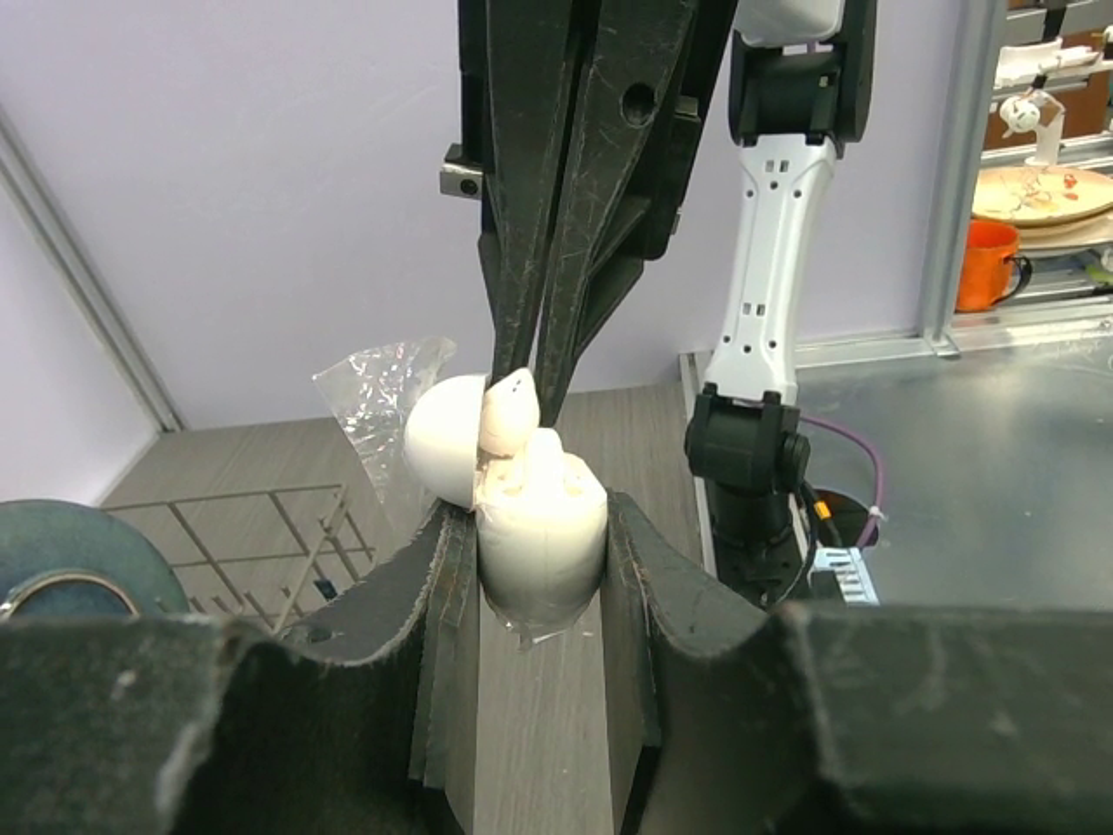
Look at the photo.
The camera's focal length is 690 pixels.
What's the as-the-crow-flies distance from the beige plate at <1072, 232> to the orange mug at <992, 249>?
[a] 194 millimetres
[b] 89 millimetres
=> a
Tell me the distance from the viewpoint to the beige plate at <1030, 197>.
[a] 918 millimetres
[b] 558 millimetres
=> a
